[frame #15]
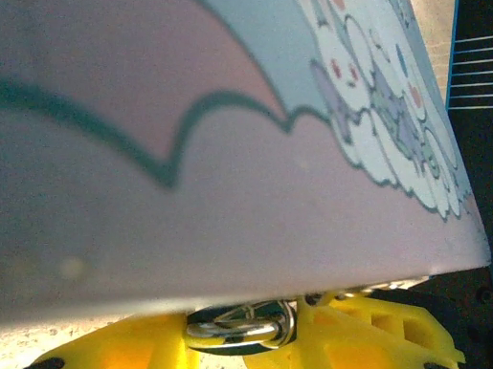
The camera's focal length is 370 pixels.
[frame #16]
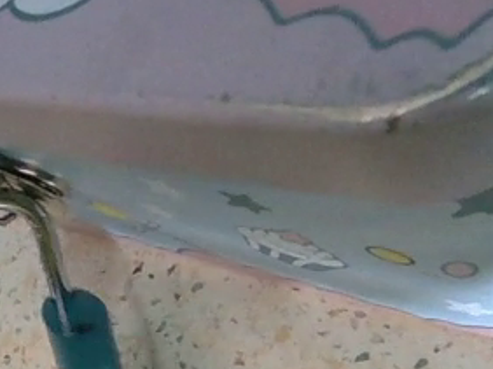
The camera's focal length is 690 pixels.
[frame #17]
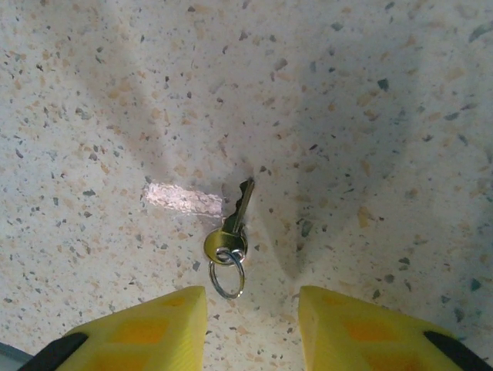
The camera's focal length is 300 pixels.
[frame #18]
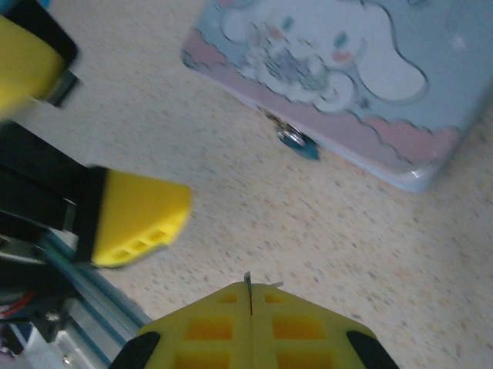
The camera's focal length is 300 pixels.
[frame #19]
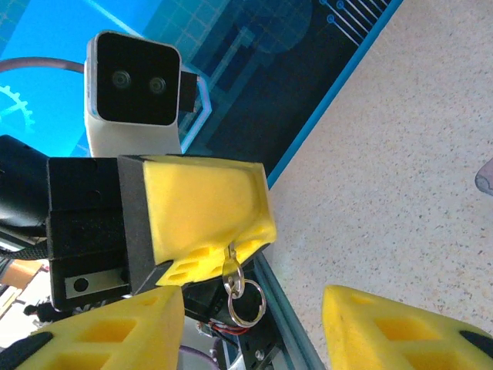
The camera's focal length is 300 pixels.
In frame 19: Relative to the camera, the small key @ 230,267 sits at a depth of 11 centimeters.
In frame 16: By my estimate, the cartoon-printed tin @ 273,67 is 6 centimeters from the camera.
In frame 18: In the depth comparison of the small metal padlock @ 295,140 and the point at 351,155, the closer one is the point at 351,155.
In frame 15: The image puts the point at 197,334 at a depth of 7 centimeters.
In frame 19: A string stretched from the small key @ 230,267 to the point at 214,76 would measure 65 centimeters.
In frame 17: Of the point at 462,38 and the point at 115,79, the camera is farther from the point at 115,79.
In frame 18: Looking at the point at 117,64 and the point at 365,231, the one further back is the point at 117,64.
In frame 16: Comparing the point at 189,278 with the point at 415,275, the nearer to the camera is the point at 415,275.
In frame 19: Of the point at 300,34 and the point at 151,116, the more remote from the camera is the point at 300,34.
